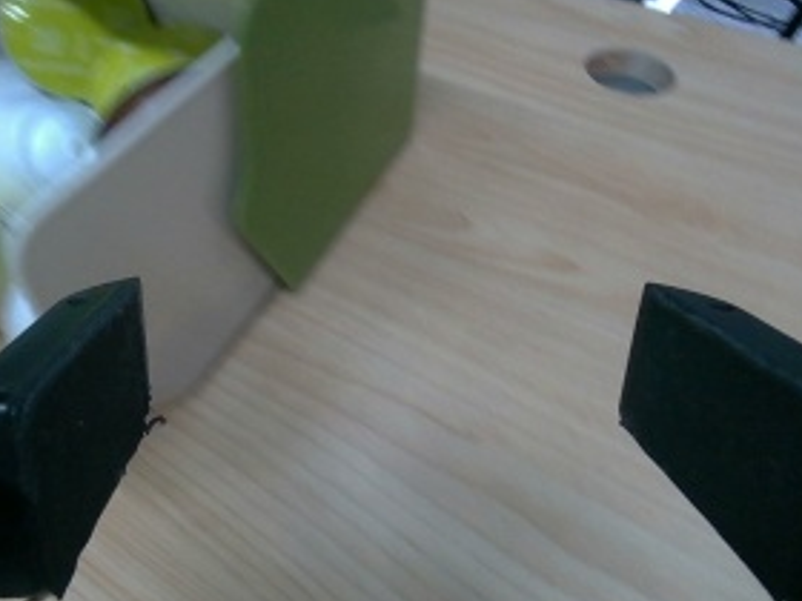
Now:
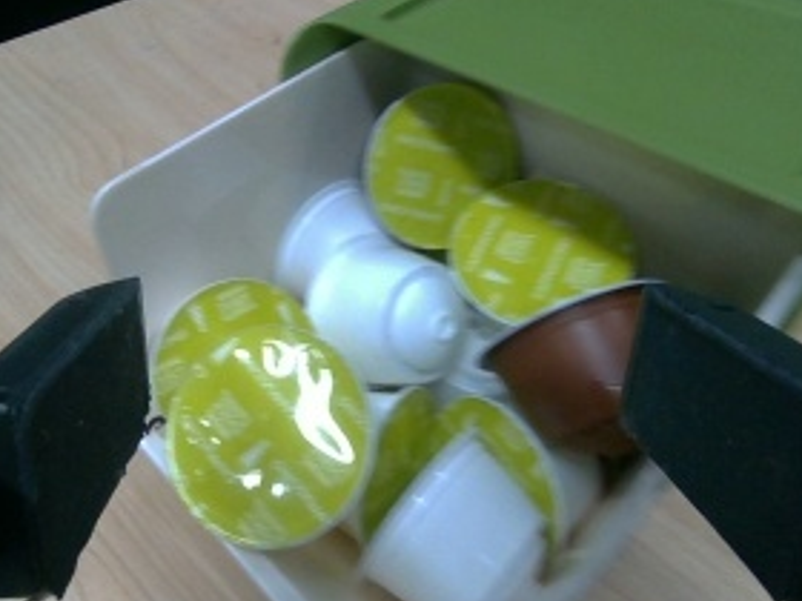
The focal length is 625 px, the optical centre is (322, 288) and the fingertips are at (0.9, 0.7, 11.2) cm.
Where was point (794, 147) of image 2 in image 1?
out of view
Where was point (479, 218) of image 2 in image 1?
[113, 63]
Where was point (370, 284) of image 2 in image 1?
[9, 124]
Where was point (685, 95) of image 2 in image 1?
out of view
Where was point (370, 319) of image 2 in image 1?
[9, 148]
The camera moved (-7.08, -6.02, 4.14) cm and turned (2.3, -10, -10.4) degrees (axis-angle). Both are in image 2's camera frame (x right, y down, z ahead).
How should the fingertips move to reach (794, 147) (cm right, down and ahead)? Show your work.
In image 1: out of view, so can't triangulate
Depth by eye ≈ 13.9 cm
Right of the camera = (x - centre x) × depth / focal length = (794 - 322) × 13.9 / 625 = 10.5 cm
Down from the camera = (y - centre y) × depth / focal length = (147 - 288) × 13.9 / 625 = -3.1 cm
From the fingertips = (right, down, depth) - fingertips = (10.5, -3.1, 13.9) - (0.9, 0.7, 11.2) = (9.6, -3.8, 2.7) cm
If I closed now, would that point be between the fingertips? no
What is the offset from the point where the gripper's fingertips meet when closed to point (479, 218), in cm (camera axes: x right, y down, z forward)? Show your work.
In image 1: (113, 63)
Lens distortion: small
Without the rotation = (113, 63) rotated by (-2.3, 10, 10.4) degrees = (269, 76)
Disparity in x = 269 - 479 = -210 px
Pixels from centre = 269 - 322 = -53 px
Depth = (focal length × move right - pixels from centre × move ahead) / disparity = (625 × (-7.08) - (-53) × 4.14) / (-210) = (-4425 - (-219.42)) / (-210) = -4205.58 / (-210) = 20.0 cm
Right of the camera = (x - centre x) × depth / focal length = (479 - 322) × 20.0 / 625 = 5.0 cm
Down from the camera = (y - centre y) × depth / focal length = (218 - 288) × 20.0 / 625 = -2.2 cm
From the fingertips = (right, down, depth) - fingertips = (5.0, -2.2, 20.0) - (0.9, 0.7, 11.2) = (4.1, -2.9, 8.8) cm
If I closed now, would that point be between the fingertips? no
